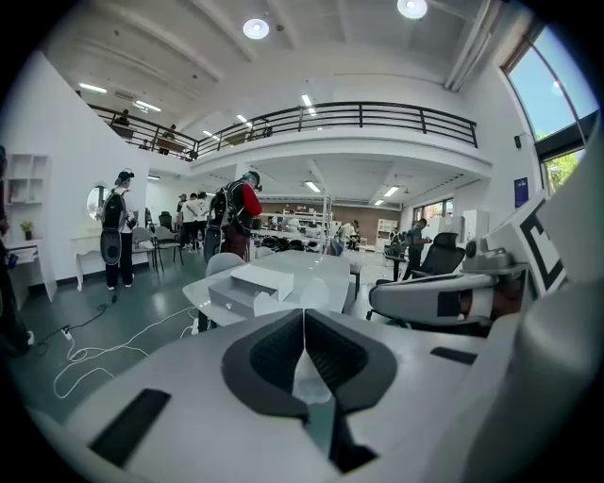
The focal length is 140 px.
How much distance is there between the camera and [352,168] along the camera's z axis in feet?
11.140

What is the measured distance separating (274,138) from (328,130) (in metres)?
1.197

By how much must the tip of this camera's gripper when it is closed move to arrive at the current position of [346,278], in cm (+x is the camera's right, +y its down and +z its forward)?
(26.6, 18.2, 72.9)

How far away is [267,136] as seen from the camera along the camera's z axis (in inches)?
121.01

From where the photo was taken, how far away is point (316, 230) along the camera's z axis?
2822mm

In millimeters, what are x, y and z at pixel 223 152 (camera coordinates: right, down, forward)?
(-2165, -2425, 3232)

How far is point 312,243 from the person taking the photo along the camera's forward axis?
3.060m

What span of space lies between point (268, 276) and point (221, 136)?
16.837 feet

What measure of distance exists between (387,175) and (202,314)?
4.543 meters

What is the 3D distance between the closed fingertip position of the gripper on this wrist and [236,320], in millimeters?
411

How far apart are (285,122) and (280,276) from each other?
3.792 meters

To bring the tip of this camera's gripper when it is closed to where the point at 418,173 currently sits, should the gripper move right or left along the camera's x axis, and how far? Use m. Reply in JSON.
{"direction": "right", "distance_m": 2.944}

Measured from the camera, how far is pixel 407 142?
1.917m

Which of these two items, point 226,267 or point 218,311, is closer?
point 218,311

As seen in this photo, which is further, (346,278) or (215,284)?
(346,278)

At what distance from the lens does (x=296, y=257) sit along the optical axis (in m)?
1.290

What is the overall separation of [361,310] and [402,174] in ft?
11.821

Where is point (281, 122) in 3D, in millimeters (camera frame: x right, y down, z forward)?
(-508, -2922, 2884)

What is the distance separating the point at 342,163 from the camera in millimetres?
3242

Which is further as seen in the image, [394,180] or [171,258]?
[394,180]

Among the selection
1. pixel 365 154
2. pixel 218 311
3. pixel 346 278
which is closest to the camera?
pixel 218 311

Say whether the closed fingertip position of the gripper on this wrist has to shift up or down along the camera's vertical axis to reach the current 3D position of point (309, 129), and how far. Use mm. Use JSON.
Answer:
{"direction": "up", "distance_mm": 2529}

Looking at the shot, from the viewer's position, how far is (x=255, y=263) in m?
0.989

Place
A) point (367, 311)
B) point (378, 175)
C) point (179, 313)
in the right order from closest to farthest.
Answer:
point (179, 313) < point (367, 311) < point (378, 175)

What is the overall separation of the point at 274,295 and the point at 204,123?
581.4 cm

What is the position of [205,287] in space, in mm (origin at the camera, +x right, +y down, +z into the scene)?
(-444, 214, 561)

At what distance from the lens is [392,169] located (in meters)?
2.983
